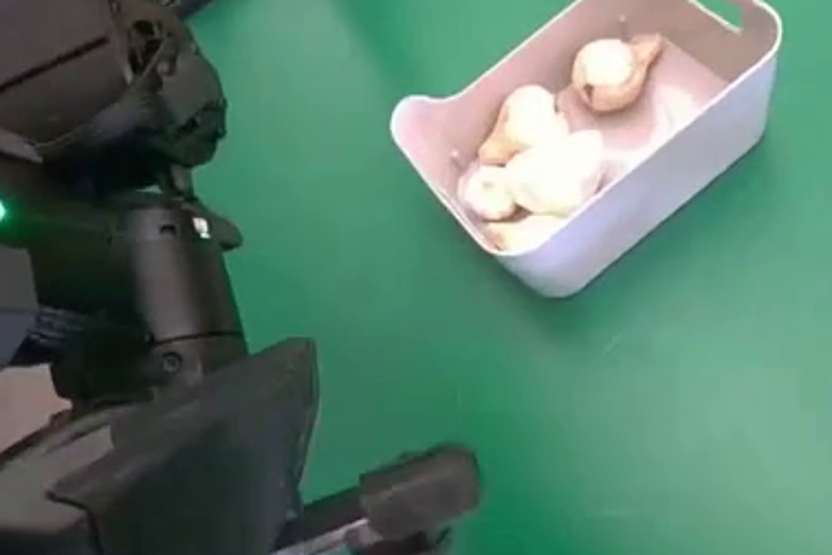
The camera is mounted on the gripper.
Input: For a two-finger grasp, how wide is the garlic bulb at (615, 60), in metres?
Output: 0.046 metres
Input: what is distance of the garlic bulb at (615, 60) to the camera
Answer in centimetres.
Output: 43.7 centimetres
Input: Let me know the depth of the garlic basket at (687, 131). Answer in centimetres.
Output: 35.9 centimetres
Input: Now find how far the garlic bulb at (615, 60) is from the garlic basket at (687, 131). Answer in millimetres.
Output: 100 millimetres
